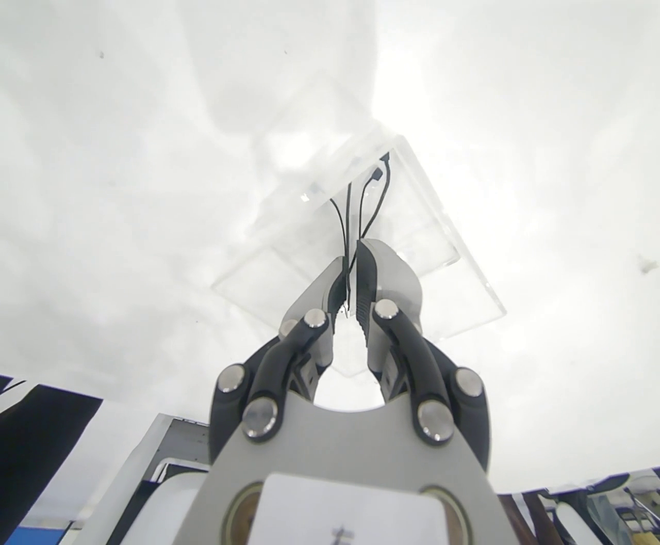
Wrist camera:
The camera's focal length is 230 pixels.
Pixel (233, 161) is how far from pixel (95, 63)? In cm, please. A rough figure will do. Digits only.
6
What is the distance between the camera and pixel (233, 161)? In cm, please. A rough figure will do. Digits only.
11
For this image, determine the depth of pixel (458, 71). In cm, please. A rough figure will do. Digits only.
9
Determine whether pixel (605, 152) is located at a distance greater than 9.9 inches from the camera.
No.
